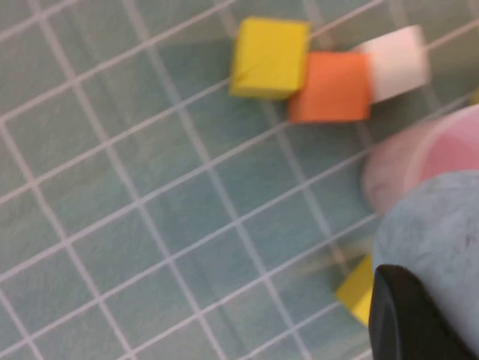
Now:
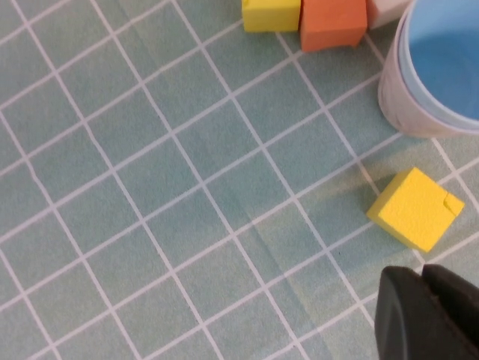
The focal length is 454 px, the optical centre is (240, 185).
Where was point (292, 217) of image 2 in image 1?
[262, 296]
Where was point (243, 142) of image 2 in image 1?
[217, 216]
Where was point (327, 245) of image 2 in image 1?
[294, 324]
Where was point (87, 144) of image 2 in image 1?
[38, 209]
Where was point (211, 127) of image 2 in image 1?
[183, 198]
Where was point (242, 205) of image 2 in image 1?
[213, 282]
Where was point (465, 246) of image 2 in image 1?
hidden
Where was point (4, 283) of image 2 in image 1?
out of view
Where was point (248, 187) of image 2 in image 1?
[219, 263]
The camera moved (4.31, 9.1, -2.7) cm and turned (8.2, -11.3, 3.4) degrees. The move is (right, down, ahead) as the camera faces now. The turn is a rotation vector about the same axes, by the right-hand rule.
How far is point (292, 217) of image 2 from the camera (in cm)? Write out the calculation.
In image 1: (262, 296)
Lens distortion: small
Without the rotation = (262, 296) rotated by (-8.2, 11.3, -3.4) degrees = (366, 368)
Shift in y = 368 - 217 = 151 px
Pixels from centre = 368 - 185 = 183 px
Depth = (focal length * move down - pixels from centre * move ahead) / shift = (454 * 9.1 - 183 * (-2.7)) / 151 = (4131.4 - (-494.1)) / 151 = 4625.5 / 151 = 30.6 cm
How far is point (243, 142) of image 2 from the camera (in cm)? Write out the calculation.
In image 1: (217, 216)
Lens distortion: small
Without the rotation = (217, 216) rotated by (-8.2, 11.3, -3.4) degrees = (312, 282)
Shift in y = 282 - 142 = 140 px
Pixels from centre = 282 - 185 = 97 px
Depth = (focal length * move down - pixels from centre * move ahead) / shift = (454 * 9.1 - 97 * (-2.7)) / 140 = (4131.4 - (-261.9)) / 140 = 4393.3 / 140 = 31.4 cm
